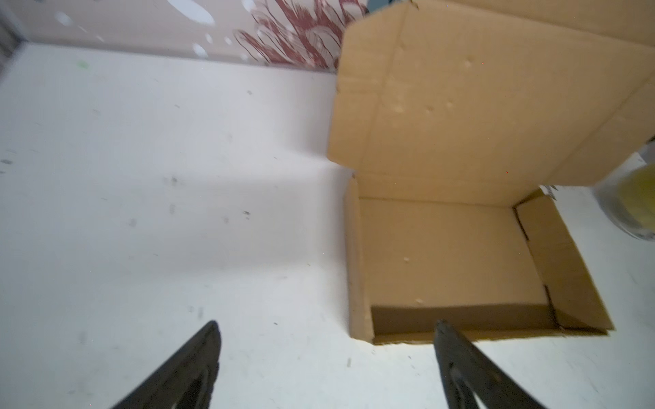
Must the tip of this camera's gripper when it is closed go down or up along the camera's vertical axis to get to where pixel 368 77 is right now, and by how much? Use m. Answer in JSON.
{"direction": "up", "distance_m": 0.152}

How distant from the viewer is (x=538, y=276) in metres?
0.32

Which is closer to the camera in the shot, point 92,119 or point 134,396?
point 134,396

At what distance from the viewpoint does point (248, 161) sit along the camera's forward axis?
317mm

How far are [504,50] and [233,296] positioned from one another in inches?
13.27

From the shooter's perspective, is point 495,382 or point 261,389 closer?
point 495,382

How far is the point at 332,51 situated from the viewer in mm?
437

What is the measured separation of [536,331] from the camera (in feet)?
0.88

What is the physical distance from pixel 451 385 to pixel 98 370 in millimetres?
286

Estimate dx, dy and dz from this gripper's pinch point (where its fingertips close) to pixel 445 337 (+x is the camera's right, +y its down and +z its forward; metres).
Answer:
(0.046, -0.003, -0.008)

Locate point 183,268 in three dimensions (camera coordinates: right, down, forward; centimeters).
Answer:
(-15.4, 7.0, 24.9)

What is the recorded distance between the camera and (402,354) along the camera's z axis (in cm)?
24.9

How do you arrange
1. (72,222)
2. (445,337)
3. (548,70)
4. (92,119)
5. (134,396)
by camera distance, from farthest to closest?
1. (92,119)
2. (72,222)
3. (548,70)
4. (445,337)
5. (134,396)

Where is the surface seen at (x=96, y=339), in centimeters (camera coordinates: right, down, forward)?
(-21.2, 12.1, 21.2)

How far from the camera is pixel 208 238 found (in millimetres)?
266

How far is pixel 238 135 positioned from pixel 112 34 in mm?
280

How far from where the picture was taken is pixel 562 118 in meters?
0.25

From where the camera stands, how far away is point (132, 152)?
0.967ft

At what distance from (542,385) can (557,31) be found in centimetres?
33.9

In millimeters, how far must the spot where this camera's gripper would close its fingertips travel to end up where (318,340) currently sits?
172

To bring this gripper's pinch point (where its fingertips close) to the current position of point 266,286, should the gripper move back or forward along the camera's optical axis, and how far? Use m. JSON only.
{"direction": "forward", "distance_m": 0.161}

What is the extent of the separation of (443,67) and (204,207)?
0.29 m

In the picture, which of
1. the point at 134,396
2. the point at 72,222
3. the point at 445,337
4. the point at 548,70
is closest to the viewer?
the point at 134,396

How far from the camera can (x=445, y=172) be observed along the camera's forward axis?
0.965 ft

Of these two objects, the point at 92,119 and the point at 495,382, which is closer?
the point at 495,382

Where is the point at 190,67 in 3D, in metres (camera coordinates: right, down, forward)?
(-0.218, -0.198, 0.370)

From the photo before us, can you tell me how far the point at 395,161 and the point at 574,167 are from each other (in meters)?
0.24
